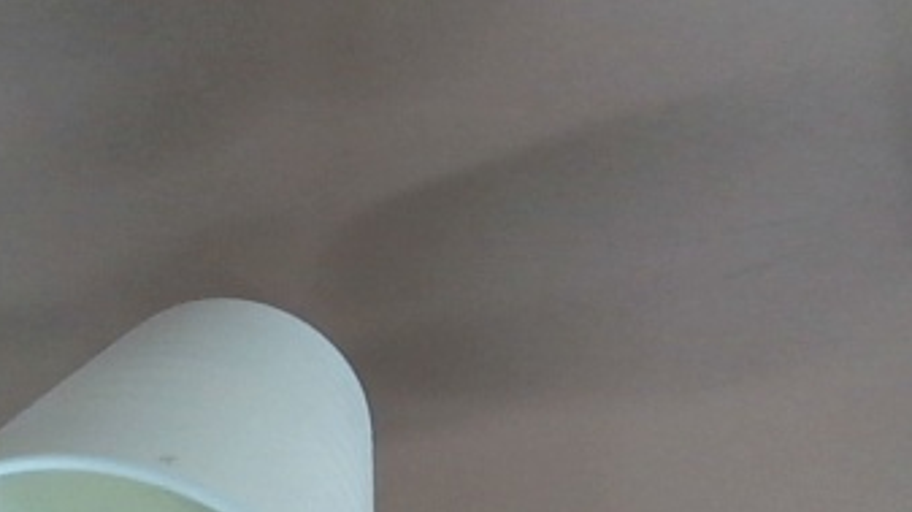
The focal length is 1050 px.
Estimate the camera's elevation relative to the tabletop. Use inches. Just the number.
9.4
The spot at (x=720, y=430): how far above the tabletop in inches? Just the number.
0.0
